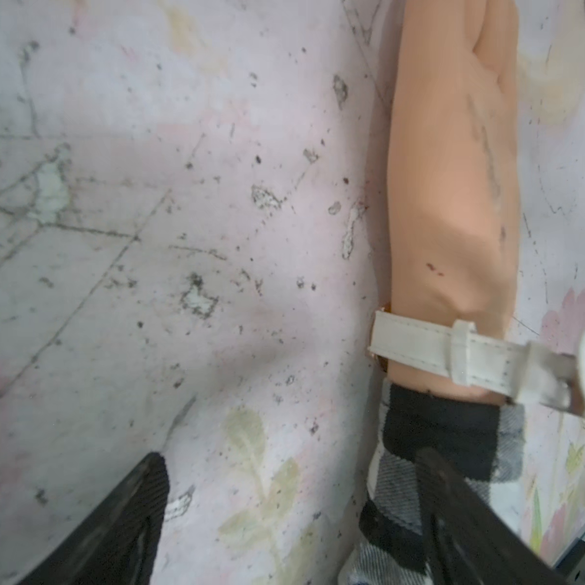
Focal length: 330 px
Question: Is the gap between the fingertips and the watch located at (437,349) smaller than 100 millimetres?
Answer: Yes.

